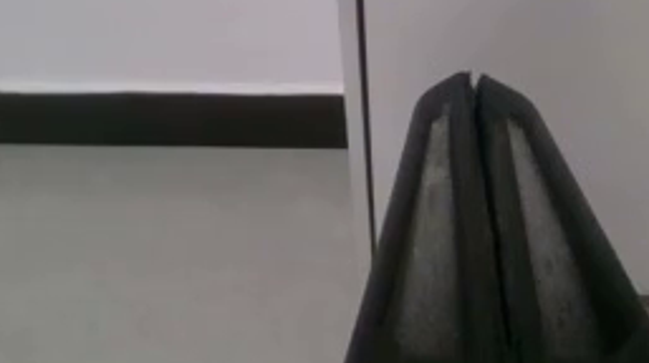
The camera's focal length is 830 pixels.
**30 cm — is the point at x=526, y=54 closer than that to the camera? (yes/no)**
No.

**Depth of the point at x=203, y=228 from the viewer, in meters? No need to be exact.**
In this image, the depth of the point at x=203, y=228 is roughly 0.87 m.

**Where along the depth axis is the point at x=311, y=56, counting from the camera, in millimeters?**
From the lens, the point at x=311, y=56 is about 830 mm away.

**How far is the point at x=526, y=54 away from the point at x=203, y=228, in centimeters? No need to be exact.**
Straight-line distance, the point at x=526, y=54 to the point at x=203, y=228: 50 cm.

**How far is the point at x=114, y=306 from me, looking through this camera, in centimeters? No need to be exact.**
The z-distance from the camera to the point at x=114, y=306 is 83 cm.

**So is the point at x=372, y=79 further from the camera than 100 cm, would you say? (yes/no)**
No.

